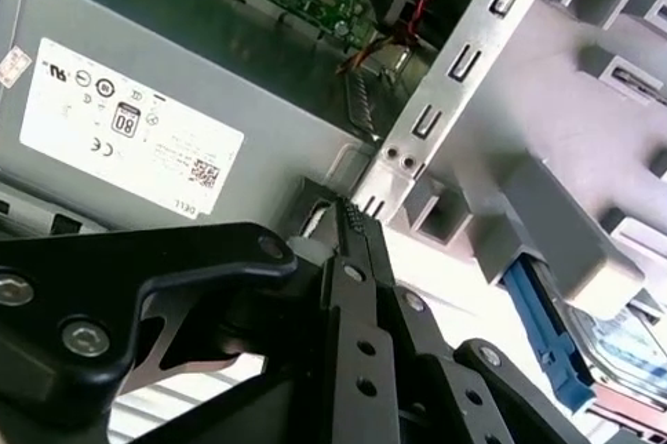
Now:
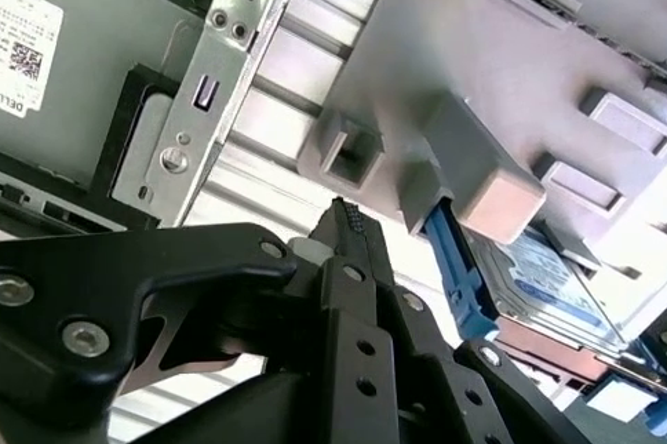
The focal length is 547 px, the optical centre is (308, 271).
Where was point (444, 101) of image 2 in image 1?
[524, 163]
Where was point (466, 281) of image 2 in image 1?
[558, 345]
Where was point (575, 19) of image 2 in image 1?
[655, 96]
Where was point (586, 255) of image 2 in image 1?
[648, 302]
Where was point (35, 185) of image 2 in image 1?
hidden
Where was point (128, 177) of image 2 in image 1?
hidden
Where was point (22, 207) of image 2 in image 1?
hidden
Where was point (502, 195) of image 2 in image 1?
[607, 281]
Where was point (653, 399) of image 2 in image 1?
out of view
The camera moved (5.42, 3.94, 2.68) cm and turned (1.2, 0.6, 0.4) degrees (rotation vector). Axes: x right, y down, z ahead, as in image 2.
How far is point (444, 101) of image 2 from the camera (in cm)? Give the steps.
Match in image 1: (524, 163)
Lens distortion: small
With the camera's turn undone = (524, 163) rotated by (-1.2, -0.6, -0.4) degrees = (516, 174)
Shift in y = 174 - 101 = 73 px
Pixels from centre = 174 - 271 = -97 px
Depth = (focal length * move down - pixels from centre * move ahead) / shift = (547 * 3.94 - (-97) * 2.68) / 73 = (2155.18 - (-259.96)) / 73 = 2415.14 / 73 = 33.1 cm
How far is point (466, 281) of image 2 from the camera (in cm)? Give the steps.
Match in image 1: (558, 345)
Lens distortion: small
With the camera's turn undone = (558, 345) rotated by (-1.2, -0.6, -0.4) degrees = (552, 355)
Shift in x = 552 - 466 = 86 px
Pixels from centre = 552 - 308 = 244 px
Depth = (focal length * move right - pixels from centre * move ahead) / shift = (547 * 5.42 - 244 * 2.68) / 86 = (2964.74 - 653.92) / 86 = 2310.82 / 86 = 26.9 cm
